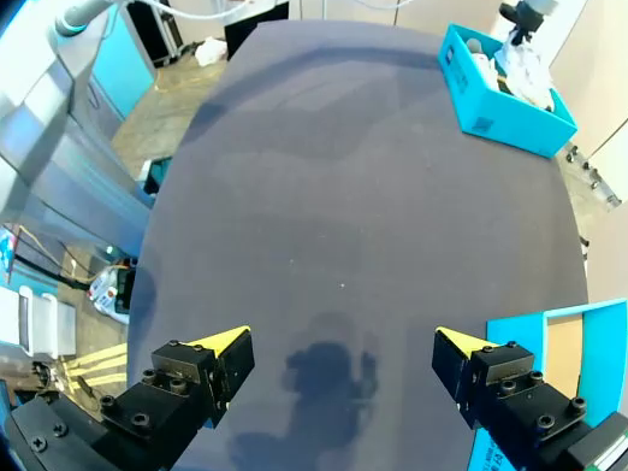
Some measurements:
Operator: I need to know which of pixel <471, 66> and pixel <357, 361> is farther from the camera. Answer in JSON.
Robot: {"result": "pixel <471, 66>"}
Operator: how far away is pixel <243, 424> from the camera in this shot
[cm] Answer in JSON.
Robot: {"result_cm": 30.9}
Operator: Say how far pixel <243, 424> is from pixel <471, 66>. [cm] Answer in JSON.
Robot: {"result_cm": 81.9}
